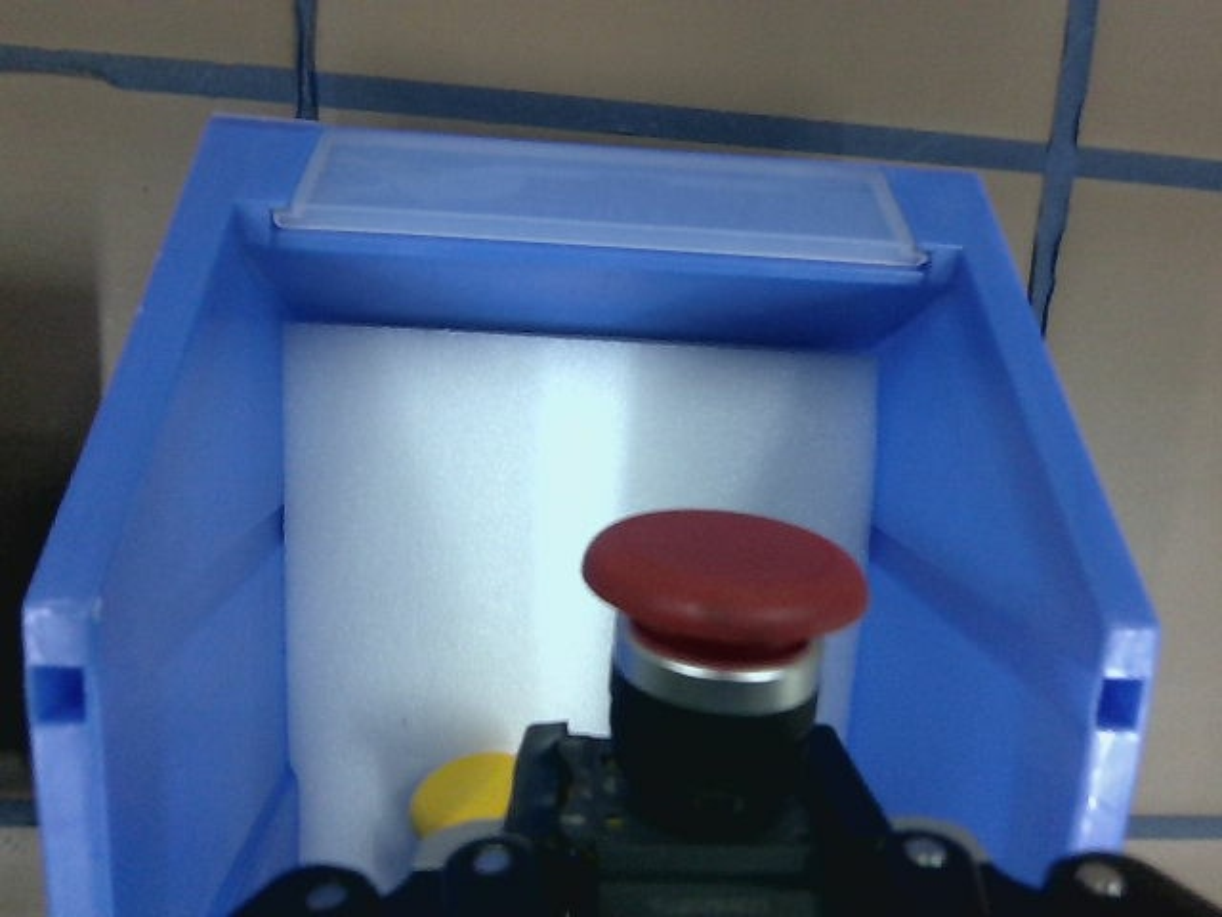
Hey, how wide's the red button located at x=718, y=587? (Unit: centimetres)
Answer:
~4.3cm
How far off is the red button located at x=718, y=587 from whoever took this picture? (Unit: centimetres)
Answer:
~13.1cm
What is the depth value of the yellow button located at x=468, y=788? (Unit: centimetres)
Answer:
~26.1cm
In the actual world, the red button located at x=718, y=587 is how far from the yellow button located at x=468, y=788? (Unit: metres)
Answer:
~0.163m
